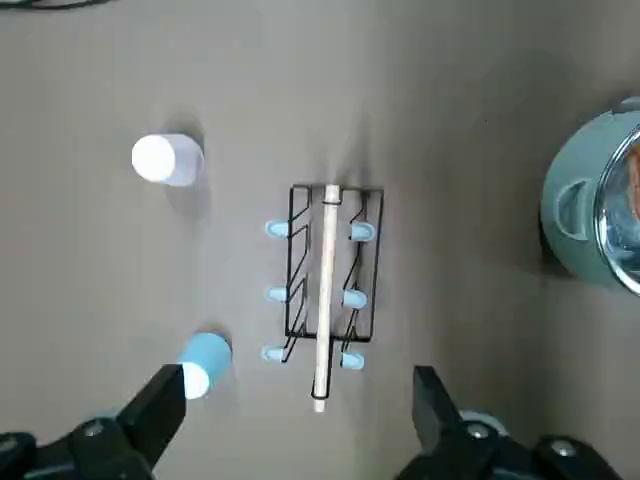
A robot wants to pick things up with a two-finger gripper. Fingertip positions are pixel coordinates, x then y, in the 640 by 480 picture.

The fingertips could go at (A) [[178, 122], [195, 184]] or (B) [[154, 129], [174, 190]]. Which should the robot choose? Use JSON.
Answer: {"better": "B", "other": "slips"}

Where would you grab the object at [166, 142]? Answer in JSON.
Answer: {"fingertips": [[164, 190], [166, 127]]}

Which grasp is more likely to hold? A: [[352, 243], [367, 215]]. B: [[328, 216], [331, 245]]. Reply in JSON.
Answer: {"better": "A", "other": "misses"}

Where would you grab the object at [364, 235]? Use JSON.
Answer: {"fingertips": [[358, 245], [362, 211]]}

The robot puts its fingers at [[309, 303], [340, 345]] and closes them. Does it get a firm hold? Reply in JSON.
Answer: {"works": false, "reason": "slips"}

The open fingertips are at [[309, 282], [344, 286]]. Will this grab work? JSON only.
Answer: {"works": true}

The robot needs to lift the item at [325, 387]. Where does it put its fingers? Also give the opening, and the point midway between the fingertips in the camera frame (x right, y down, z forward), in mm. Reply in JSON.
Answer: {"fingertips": [[311, 294], [341, 296]], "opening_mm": 34, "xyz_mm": [5, 57, 445]}

